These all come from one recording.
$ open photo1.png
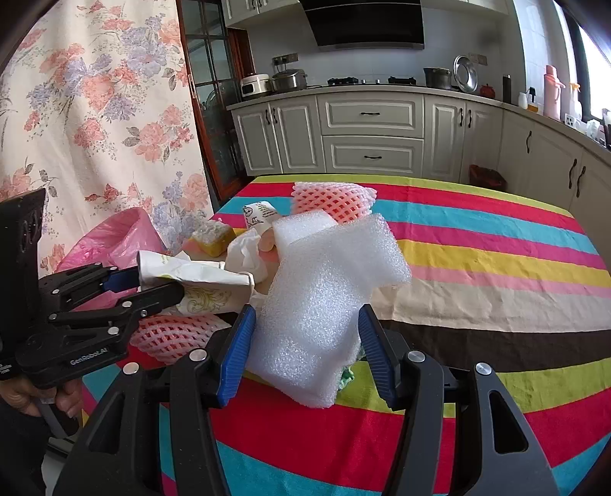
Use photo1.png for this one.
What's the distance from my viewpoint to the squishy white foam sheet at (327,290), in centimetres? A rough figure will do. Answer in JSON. {"result_cm": 12}
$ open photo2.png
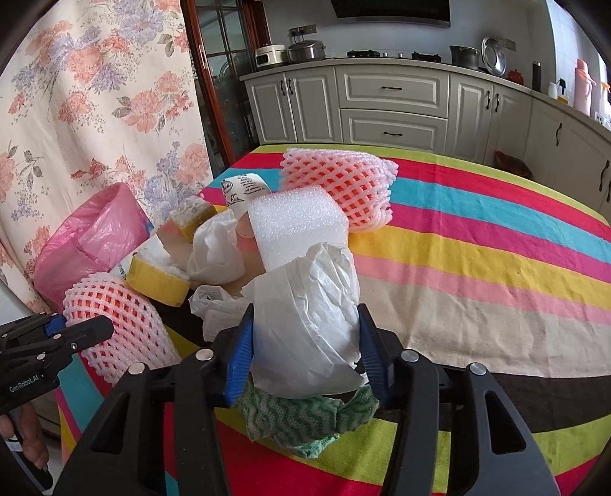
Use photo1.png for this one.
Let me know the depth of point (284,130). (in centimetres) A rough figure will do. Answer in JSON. {"result_cm": 168}
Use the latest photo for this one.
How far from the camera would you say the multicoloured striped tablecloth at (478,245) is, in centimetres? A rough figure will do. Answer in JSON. {"result_cm": 19}
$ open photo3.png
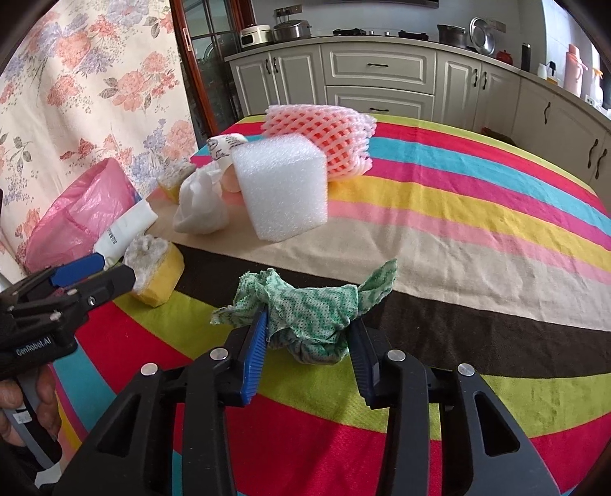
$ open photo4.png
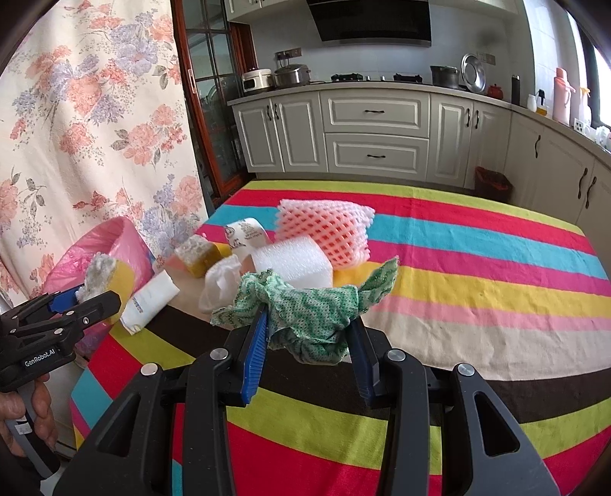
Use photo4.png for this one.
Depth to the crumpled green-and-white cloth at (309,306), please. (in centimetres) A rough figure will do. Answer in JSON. {"result_cm": 10}
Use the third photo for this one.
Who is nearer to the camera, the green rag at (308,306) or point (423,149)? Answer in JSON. {"result": "green rag at (308,306)"}
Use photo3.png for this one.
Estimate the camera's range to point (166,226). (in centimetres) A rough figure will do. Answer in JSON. {"result_cm": 24}
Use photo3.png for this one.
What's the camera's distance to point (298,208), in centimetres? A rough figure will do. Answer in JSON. {"result_cm": 17}
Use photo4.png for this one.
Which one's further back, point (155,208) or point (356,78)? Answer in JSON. {"result": "point (356,78)"}
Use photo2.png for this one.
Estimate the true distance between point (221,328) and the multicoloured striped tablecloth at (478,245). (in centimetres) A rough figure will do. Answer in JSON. {"result_cm": 24}
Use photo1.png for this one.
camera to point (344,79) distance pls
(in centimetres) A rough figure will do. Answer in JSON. {"result_cm": 144}
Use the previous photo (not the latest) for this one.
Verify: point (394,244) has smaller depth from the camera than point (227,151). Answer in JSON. {"result": true}
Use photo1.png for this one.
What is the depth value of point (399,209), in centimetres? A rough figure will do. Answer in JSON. {"result_cm": 36}
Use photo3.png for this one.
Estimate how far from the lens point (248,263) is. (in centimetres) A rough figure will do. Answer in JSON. {"result_cm": 18}
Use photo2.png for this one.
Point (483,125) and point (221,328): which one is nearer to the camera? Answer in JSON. {"result": "point (221,328)"}
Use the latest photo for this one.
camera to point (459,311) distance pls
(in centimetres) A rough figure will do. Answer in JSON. {"result_cm": 20}
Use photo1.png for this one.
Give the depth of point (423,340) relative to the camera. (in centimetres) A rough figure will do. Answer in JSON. {"result_cm": 18}
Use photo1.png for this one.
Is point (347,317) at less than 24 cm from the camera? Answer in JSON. {"result": true}
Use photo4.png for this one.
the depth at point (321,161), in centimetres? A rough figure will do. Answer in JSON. {"result_cm": 173}
